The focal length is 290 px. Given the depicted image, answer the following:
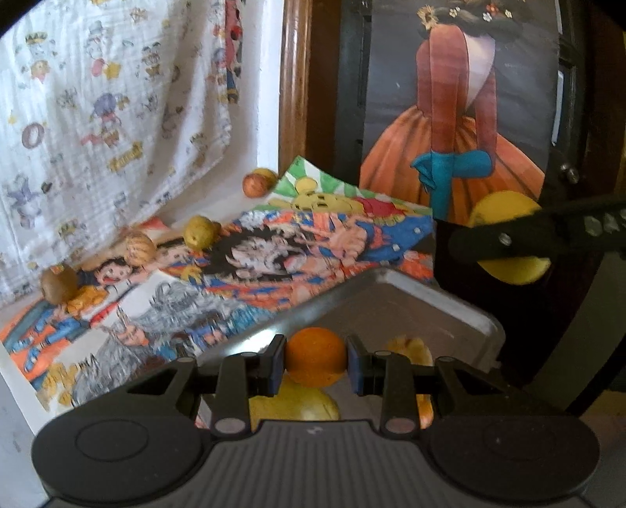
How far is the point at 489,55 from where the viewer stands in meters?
0.554

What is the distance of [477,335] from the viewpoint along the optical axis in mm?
294

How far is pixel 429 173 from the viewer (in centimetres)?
81.6

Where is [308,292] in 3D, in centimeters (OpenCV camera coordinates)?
(-0.9, 2.7, 37.4)

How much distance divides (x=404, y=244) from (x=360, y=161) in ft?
1.726

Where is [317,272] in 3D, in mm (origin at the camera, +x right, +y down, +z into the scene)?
(2, 2, 412)

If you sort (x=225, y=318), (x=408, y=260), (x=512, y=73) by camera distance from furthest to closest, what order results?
(x=512, y=73)
(x=408, y=260)
(x=225, y=318)

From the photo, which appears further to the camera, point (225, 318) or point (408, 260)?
point (408, 260)

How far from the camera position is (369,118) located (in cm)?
80.1

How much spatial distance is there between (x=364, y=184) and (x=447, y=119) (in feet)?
1.147

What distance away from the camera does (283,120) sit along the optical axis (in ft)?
2.217

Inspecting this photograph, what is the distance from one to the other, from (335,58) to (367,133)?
267mm

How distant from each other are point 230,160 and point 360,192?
0.335 m

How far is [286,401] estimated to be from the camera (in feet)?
0.592

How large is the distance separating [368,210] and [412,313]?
0.359 m

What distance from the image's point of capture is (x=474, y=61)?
1.918ft

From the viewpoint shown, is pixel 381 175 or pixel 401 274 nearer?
pixel 401 274

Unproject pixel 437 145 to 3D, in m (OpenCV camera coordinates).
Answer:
(0.365, -0.378, 0.765)

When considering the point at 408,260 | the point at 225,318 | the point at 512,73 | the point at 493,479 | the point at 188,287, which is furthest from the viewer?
the point at 512,73

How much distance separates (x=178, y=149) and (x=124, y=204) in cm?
15.8

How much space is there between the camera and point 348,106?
80.4 cm

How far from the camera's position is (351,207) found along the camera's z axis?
64.9 cm

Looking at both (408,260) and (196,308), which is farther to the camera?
(408,260)
